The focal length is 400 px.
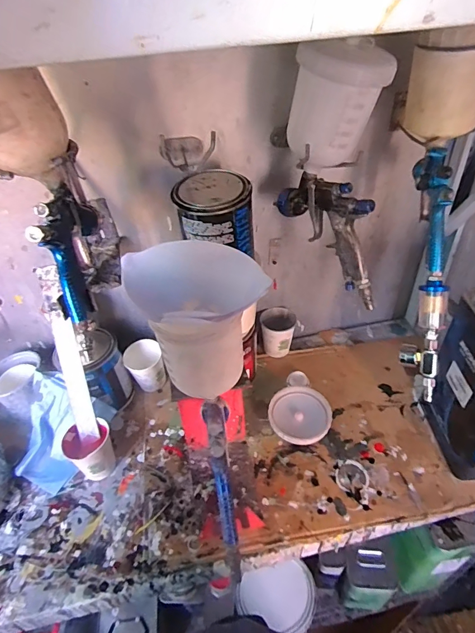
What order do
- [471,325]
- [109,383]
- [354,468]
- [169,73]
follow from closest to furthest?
[169,73], [471,325], [354,468], [109,383]

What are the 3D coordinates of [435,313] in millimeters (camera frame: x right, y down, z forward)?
(264, -4, 530)

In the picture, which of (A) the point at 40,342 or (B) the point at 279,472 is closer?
(B) the point at 279,472

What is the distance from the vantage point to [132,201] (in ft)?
2.009

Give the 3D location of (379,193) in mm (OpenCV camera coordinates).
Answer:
(246, -213, 690)

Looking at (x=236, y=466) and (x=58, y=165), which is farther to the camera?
(x=236, y=466)

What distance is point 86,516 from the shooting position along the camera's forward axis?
2.004ft

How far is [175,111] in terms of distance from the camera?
1.769 ft

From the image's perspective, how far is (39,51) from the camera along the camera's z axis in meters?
0.148

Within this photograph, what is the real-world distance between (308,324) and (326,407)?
8.75 inches

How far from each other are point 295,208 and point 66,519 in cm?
58.5

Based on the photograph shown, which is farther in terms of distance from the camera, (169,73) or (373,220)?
(373,220)

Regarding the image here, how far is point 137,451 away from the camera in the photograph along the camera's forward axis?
2.253 feet

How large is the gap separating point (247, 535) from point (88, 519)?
24.3 centimetres

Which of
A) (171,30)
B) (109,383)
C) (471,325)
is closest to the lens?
(171,30)

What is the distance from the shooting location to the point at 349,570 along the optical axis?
862 mm

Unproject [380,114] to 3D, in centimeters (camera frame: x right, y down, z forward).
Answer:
(21.3, -30.2, 59.2)

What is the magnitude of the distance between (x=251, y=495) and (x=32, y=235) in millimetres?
482

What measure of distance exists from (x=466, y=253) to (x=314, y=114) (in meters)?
0.557

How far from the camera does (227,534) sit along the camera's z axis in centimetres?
46.6

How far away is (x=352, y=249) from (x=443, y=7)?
0.376 metres

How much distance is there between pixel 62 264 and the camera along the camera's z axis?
42.8 centimetres

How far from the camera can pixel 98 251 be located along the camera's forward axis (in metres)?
0.614
